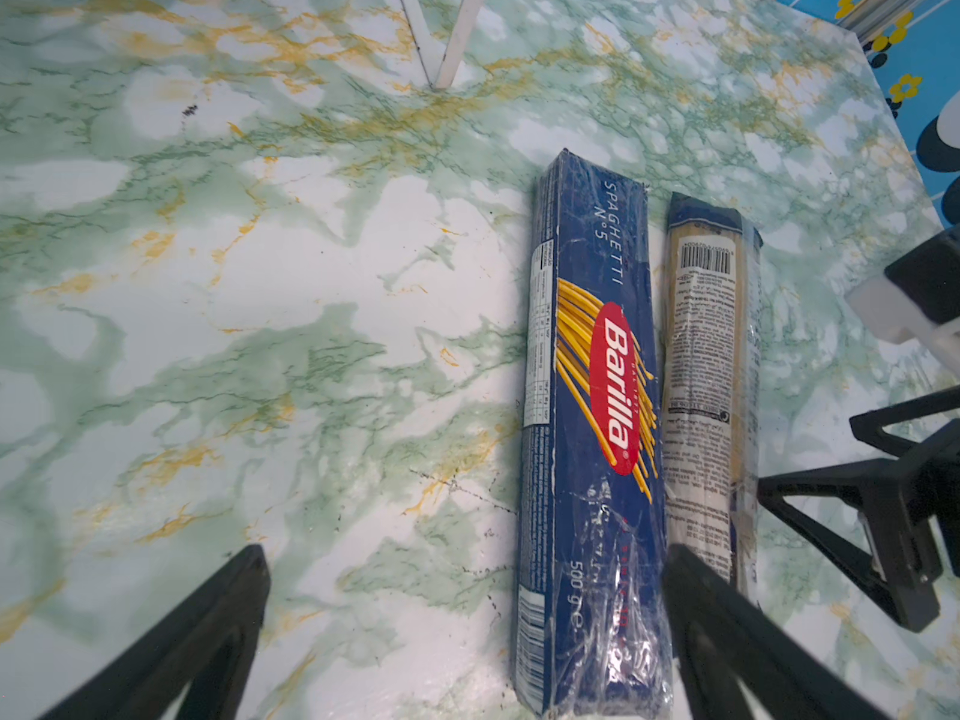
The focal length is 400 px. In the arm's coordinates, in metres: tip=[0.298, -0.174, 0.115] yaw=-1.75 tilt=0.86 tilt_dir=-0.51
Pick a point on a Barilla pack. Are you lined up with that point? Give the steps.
Barilla pack: at (591, 643)
Going straight down, the gripper lands at: (378, 527)
Offset right in the picture ≈ 0.083 m
Offset up in the picture ≈ -0.042 m
Picture right, in the arm's axes = (cos(yaw), sin(yaw)) = (cos(-1.75), sin(-1.75)) = (-0.178, -0.984)
Picture up, in the arm's axes = (-sin(yaw), cos(yaw)) = (0.984, -0.178)
Move = offset right * picture right + offset up * picture up = 0.083 * (-0.178, -0.984) + (-0.042) * (0.984, -0.178) = (-0.056, -0.074) m
Goal = tip + move = (0.298, -0.174) + (-0.056, -0.074) = (0.242, -0.248) m
Length of the move = sqrt((-0.056)^2 + (-0.074)^2) = 0.093 m
Lined up (within 0.02 m)? 0.093 >= 0.02, so no
